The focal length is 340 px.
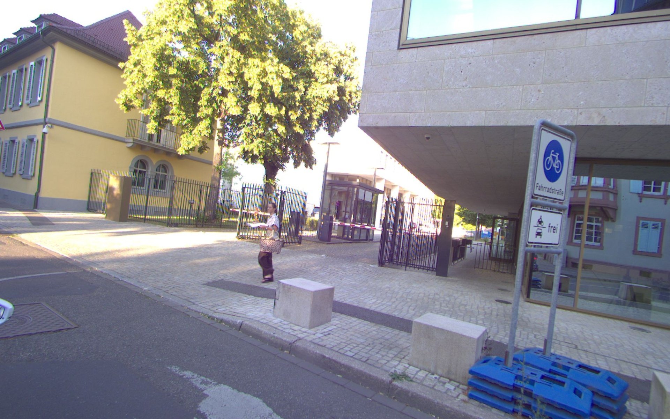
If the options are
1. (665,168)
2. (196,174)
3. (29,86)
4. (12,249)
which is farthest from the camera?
(196,174)

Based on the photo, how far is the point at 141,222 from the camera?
52.4ft

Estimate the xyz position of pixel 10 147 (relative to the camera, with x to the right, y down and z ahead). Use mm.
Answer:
(-18272, -3847, 19291)

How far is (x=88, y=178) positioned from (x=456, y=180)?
17.9m

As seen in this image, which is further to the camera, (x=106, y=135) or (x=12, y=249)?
(x=106, y=135)

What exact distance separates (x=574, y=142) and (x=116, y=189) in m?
16.8

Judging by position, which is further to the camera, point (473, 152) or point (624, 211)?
point (624, 211)

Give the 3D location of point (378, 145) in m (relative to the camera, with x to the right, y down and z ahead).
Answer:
(0.96, -1.61, 7.83)

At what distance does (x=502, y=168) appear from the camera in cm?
879

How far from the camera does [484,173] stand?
971cm

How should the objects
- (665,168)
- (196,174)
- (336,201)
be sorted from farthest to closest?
(336,201), (196,174), (665,168)

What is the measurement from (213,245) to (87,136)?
11.5 m

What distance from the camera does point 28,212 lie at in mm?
15040

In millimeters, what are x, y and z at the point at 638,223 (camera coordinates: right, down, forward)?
(15590, 243, 17812)

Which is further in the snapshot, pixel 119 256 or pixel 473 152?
pixel 119 256

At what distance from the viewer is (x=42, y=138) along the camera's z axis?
1602 centimetres

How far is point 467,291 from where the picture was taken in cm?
785

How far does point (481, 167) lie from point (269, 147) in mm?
15410

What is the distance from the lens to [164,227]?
1513 cm

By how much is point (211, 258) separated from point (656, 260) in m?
21.3

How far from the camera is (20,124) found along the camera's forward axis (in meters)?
18.1

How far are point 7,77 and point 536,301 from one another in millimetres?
28092

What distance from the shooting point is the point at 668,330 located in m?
6.11
